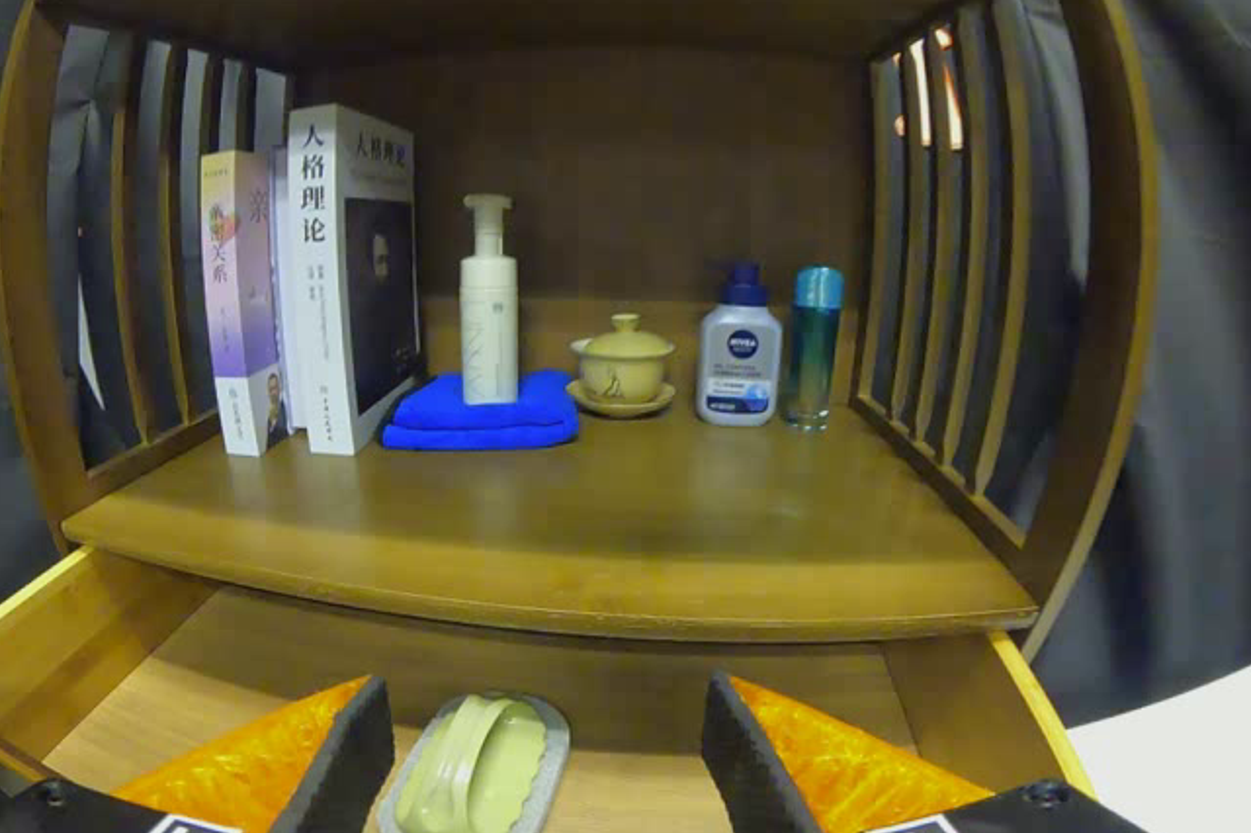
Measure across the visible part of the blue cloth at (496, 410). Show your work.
Physical size ≈ 12.7 cm
Opposite edges: (392, 417), (575, 406)
Size in the image = √((575 − 392)² + (417 − 406)²) = 183 px
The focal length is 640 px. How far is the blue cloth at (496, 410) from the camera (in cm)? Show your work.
Depth = focal length × physical size / size in the image = 640 × 12.7 / 183 = 44.4 cm
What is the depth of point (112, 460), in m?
0.347
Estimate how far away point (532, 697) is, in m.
0.312
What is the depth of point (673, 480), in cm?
37.7
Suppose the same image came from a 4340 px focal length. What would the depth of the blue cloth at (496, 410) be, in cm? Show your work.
Depth = focal length × physical size / size in the image = 4340 × 12.7 / 183 = 301.2 cm
